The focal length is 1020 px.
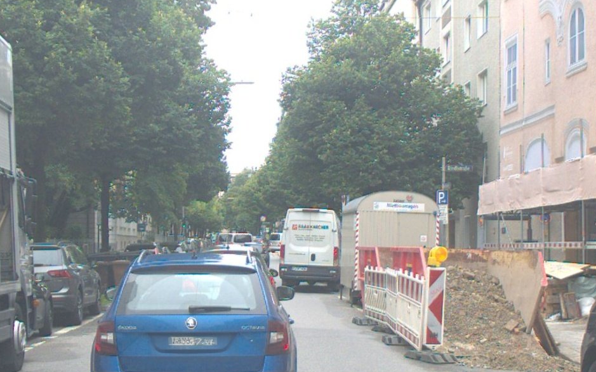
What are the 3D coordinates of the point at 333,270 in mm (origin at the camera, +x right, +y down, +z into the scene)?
(1162, 2655, 33702)

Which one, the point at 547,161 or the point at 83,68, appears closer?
the point at 83,68

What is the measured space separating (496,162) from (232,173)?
1538 inches

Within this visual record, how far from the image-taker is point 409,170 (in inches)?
1564

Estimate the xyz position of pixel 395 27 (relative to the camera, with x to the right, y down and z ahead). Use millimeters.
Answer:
(3944, -6141, 42465)

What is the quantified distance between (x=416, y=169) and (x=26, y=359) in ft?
92.4

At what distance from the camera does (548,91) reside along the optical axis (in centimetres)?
2884

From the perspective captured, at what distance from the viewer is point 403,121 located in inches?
1589

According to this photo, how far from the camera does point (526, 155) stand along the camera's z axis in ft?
101

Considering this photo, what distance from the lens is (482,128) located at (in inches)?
1695

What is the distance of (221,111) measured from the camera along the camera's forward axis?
37.2m

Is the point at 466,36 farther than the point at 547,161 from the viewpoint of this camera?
Yes

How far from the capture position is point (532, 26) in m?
30.5

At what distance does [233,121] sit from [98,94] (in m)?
16.0

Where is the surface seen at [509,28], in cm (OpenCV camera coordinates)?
(666, -475, 3317)

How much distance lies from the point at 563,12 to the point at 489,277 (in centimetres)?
1174

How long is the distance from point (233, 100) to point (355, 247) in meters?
12.4

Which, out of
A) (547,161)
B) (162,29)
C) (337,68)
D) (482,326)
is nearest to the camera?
(482,326)

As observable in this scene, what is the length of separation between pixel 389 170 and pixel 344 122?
286 cm

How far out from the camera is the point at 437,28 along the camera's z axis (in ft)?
174

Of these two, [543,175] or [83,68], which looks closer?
[83,68]

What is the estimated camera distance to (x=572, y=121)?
87.7 ft

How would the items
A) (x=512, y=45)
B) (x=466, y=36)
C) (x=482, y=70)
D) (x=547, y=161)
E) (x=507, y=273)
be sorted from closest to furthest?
(x=507, y=273) < (x=547, y=161) < (x=512, y=45) < (x=482, y=70) < (x=466, y=36)
